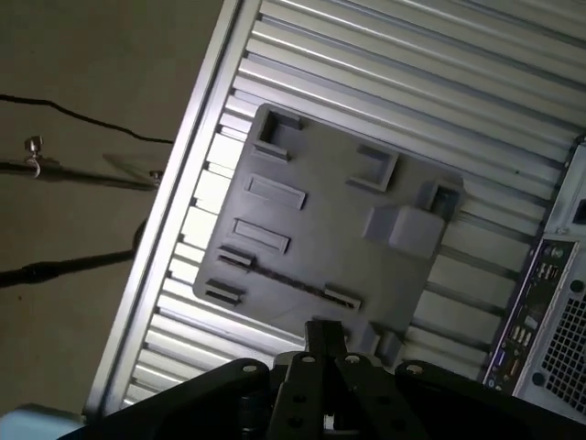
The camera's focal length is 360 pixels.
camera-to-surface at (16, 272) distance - 57.9 cm
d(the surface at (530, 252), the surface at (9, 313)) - 145.4 cm
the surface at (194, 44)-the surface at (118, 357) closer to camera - The surface at (118, 357)
